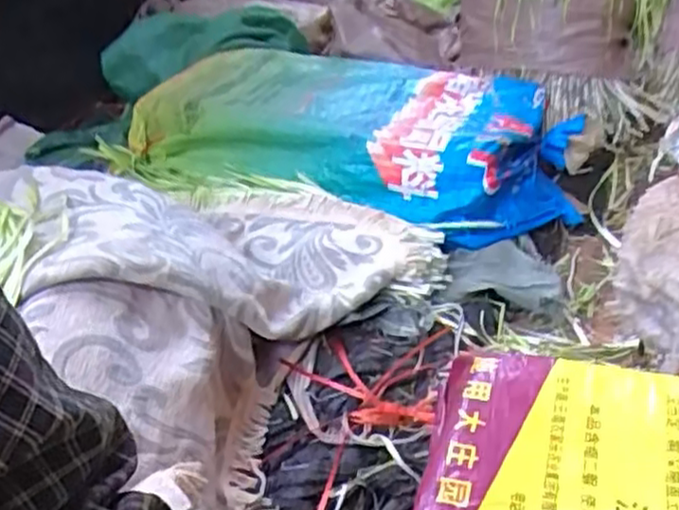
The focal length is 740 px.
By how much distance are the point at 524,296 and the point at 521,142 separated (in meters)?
0.249

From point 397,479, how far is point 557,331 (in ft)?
1.092

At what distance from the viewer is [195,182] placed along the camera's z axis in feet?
3.992

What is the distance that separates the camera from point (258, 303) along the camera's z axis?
0.866 metres

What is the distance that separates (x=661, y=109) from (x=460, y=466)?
0.958 m

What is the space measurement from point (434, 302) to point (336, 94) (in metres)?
0.393

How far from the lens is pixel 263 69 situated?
4.179 ft

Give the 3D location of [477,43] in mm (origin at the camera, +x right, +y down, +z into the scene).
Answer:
(247, -378, 1306)

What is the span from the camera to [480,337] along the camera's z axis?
924 millimetres

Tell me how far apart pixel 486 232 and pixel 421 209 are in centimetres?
10.0

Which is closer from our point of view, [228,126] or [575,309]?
[575,309]

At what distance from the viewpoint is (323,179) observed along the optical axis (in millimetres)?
1114

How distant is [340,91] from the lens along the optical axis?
45.97 inches

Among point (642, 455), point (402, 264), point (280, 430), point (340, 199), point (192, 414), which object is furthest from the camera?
point (340, 199)

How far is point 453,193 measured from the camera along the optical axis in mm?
1059

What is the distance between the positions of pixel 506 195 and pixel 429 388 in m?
0.355

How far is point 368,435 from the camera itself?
805mm

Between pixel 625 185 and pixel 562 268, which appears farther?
pixel 625 185

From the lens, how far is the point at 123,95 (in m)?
1.658

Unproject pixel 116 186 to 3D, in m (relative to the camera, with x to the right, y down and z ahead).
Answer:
(-0.278, -0.085, 0.930)

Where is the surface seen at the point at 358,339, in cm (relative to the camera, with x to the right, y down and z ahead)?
(2.5, 10.9, 94.9)

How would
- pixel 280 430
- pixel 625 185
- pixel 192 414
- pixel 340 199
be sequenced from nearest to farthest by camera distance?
pixel 192 414
pixel 280 430
pixel 340 199
pixel 625 185
